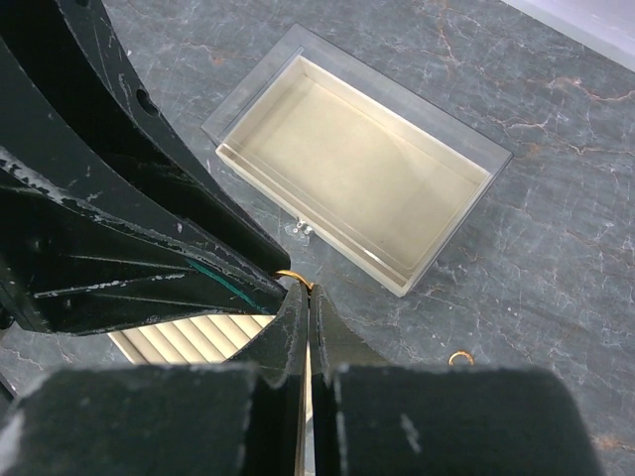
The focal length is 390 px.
<question>When you look at this picture and think about how far things are from the camera, which would you say is nearer, the spot at pixel (419, 260) or the spot at pixel (65, 67)?</question>
<answer>spot at pixel (65, 67)</answer>
<question>Can you measure the spot at pixel (65, 67) to the spot at pixel (419, 260)? Give it in m. Just the number.</question>
<answer>0.305</answer>
<question>Measure the straight-line distance from the spot at pixel (87, 16) to the spot at pixel (178, 234). Give it in m. Just the number.</question>
<answer>0.064</answer>
<question>Say the depth of the spot at pixel (87, 16). Give it in m. Just the number.</question>
<answer>0.104</answer>
<question>how about the spot at pixel (178, 234), is it farther than 0.3 m from the camera
(yes/no)</question>
<answer>No</answer>
